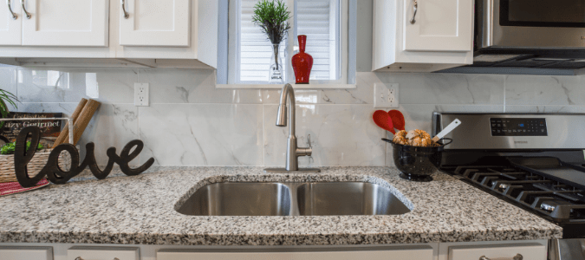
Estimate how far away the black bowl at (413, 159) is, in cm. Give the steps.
Edges: (381, 139), (444, 145)
Real size ≈ 23.8 cm
Apparent size = √((444 − 381)² + (145 − 139)²) = 63 px
Focal length ≈ 290 px
Depth = focal length × real size ÷ apparent size = 290 × 23.8 ÷ 63 = 109.6 cm
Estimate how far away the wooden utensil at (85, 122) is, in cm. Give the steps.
Edges: (99, 101), (73, 144)
Real size ≈ 21.8 cm
Apparent size = √((99 − 73)² + (144 − 101)²) = 50 px
Depth = focal length × real size ÷ apparent size = 290 × 21.8 ÷ 50 = 126.4 cm
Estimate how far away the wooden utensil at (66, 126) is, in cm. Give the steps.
Edges: (84, 98), (55, 146)
Real size ≈ 24.1 cm
Apparent size = √((84 − 55)² + (146 − 98)²) = 56 px
Depth = focal length × real size ÷ apparent size = 290 × 24.1 ÷ 56 = 124.8 cm
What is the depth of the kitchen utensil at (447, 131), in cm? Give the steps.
Edges: (433, 141), (459, 119)
Real size ≈ 13.5 cm
Apparent size = √((459 − 433)² + (141 − 119)²) = 34 px
Depth = focal length × real size ÷ apparent size = 290 × 13.5 ÷ 34 = 115.1 cm
